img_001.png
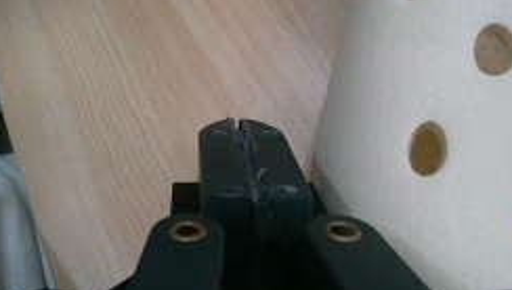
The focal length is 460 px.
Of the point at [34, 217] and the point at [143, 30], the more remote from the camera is the point at [143, 30].
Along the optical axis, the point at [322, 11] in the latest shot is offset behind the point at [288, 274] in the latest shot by 0.085 m.
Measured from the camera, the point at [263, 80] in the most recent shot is 0.159 m away.
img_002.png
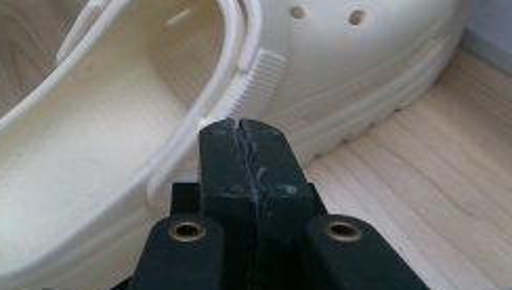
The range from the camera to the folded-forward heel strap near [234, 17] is 0.144 m.
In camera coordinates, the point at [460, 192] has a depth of 0.212 m.
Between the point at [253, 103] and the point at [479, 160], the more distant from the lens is the point at [479, 160].
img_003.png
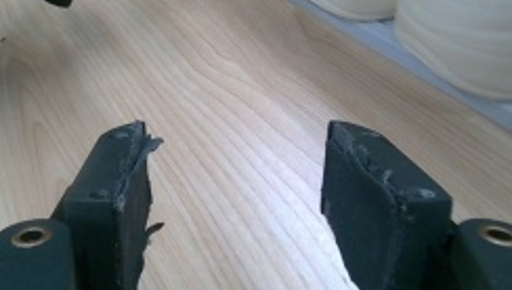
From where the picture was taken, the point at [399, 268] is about 0.080 m away.
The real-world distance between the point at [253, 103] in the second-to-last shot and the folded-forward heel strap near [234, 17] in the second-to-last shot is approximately 0.028 m.
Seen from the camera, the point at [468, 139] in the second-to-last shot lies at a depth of 0.224 m.
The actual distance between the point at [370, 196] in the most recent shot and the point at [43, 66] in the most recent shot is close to 0.312 m.
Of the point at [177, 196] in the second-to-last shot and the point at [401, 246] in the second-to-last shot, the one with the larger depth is the point at [401, 246] in the second-to-last shot.
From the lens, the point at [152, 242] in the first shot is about 0.069 m away.
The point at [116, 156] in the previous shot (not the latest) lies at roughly 0.199 m from the camera.
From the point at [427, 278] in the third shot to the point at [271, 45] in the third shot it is 0.229 m.
